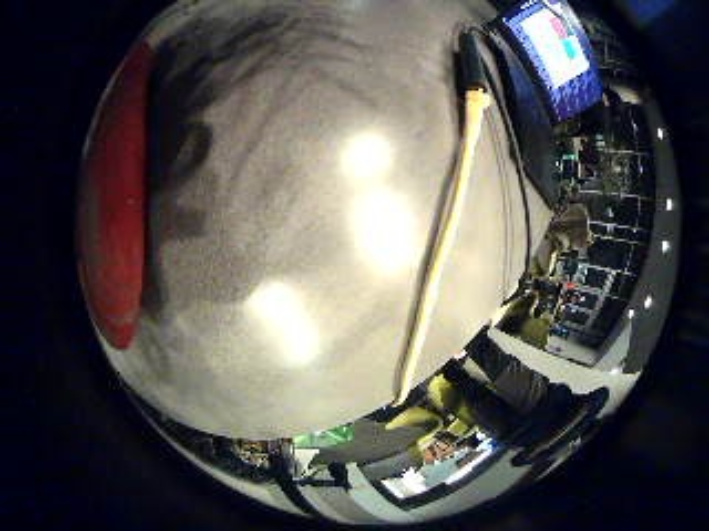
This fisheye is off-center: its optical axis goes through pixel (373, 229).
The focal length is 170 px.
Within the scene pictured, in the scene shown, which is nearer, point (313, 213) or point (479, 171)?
point (313, 213)

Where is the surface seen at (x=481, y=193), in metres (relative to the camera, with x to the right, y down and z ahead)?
(0.076, -0.021, 0.106)

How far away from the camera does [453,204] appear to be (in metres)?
0.082

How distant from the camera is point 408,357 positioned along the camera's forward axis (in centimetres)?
8.4

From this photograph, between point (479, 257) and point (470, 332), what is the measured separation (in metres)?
0.083

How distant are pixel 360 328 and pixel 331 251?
42 mm

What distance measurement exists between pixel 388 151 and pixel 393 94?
0.100 feet

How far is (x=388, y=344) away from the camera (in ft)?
0.267

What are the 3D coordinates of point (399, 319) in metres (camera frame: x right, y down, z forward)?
(0.013, 0.053, 0.083)

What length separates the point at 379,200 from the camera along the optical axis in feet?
0.228

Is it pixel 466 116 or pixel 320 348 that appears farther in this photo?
pixel 466 116

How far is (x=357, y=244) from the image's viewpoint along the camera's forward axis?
2.64 inches

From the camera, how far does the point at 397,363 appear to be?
87mm

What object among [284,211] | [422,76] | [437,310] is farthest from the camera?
[437,310]

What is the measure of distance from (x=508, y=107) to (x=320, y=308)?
0.238 meters

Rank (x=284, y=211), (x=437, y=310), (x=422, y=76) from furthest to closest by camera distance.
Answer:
(x=437, y=310) > (x=422, y=76) > (x=284, y=211)

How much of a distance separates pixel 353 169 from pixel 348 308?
59 millimetres

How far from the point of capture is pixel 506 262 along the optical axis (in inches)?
5.70

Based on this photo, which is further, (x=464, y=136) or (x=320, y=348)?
(x=464, y=136)

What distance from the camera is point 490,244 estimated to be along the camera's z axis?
0.120m

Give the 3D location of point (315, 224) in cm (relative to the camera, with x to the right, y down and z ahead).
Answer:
(-2.2, 0.1, 5.9)

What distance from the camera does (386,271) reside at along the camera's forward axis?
7.5cm

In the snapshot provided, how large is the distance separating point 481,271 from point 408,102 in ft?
0.425
